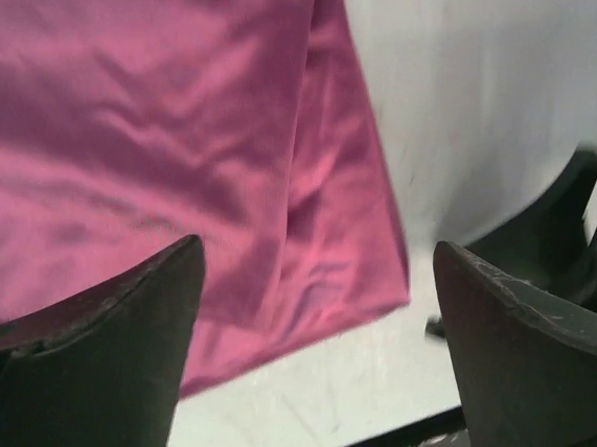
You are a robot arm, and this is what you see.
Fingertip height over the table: 4.7 inches
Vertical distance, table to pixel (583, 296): 4.6 inches
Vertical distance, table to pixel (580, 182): 2.6 inches
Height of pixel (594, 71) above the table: 0.0 inches
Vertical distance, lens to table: 9.7 inches
